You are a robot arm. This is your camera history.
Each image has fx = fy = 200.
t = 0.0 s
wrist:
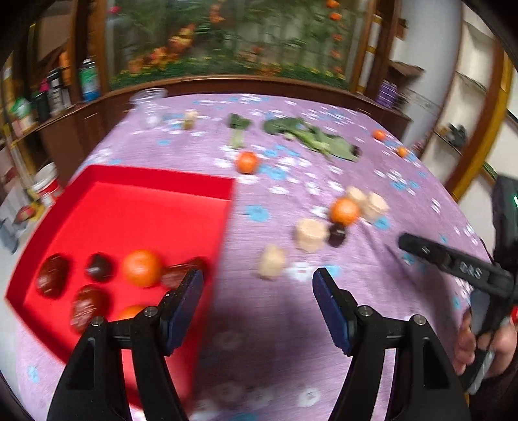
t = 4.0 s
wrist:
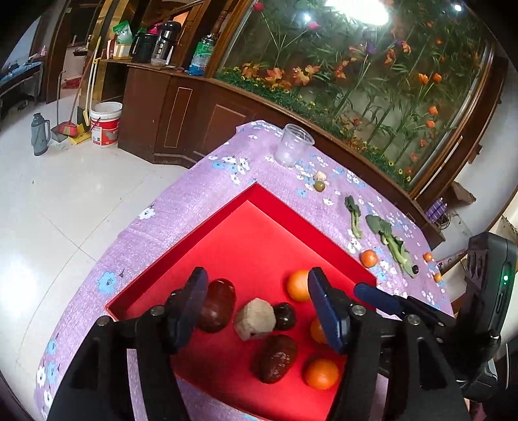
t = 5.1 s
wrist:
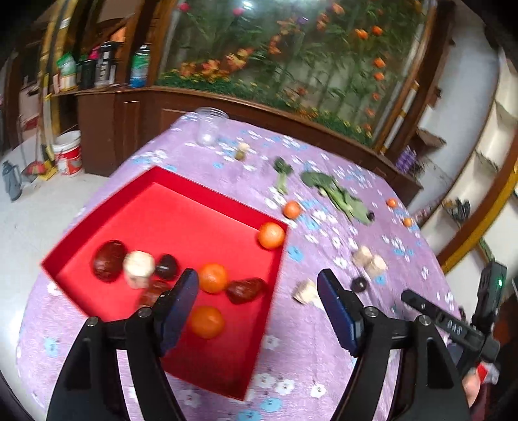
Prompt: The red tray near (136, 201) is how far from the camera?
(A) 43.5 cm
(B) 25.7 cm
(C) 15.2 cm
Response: B

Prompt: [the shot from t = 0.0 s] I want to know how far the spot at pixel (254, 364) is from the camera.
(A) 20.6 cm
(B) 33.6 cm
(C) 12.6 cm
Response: C

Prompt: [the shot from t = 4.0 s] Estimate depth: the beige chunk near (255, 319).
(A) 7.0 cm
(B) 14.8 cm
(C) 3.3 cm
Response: B

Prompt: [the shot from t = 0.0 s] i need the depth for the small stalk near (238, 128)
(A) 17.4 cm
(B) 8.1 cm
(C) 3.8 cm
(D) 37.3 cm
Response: D

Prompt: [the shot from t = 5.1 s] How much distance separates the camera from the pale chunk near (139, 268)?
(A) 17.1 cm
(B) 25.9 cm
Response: A

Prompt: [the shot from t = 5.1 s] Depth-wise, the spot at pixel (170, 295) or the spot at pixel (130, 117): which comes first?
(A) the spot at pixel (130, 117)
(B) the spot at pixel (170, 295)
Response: B

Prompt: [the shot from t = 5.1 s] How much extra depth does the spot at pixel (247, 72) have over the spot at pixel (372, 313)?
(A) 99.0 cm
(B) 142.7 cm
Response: A

